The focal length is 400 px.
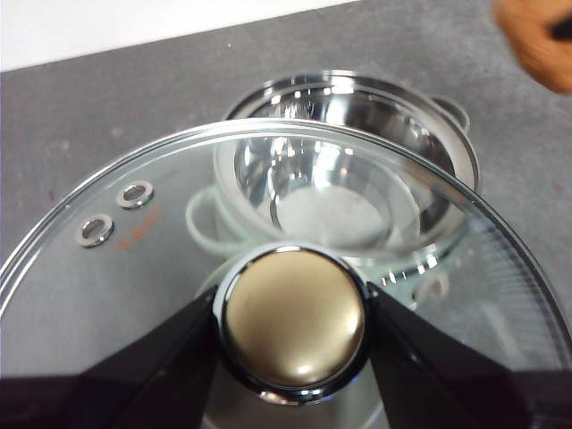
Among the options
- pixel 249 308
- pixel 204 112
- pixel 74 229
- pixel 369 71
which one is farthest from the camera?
pixel 369 71

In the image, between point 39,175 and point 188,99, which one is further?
point 188,99

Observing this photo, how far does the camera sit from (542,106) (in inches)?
25.07

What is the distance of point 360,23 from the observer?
0.76 meters

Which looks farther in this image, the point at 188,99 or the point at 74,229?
the point at 188,99

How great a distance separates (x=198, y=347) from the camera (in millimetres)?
102

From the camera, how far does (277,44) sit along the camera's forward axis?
70.2cm

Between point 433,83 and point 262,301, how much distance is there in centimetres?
64.3

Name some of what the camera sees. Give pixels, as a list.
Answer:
- glass lid (134,233)
- potato (540,40)

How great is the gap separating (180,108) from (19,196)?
0.779ft

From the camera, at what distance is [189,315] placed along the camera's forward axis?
0.349 feet

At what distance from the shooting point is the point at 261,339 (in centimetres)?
10.2

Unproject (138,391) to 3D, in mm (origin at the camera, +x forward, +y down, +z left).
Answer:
(73, 31, 27)

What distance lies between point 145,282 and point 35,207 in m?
0.39

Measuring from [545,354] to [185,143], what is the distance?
17.7 centimetres

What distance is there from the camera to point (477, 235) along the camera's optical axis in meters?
0.18

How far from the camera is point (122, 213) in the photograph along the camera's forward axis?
18.4cm

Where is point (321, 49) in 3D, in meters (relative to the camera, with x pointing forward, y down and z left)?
(0.699, -0.285, -0.049)
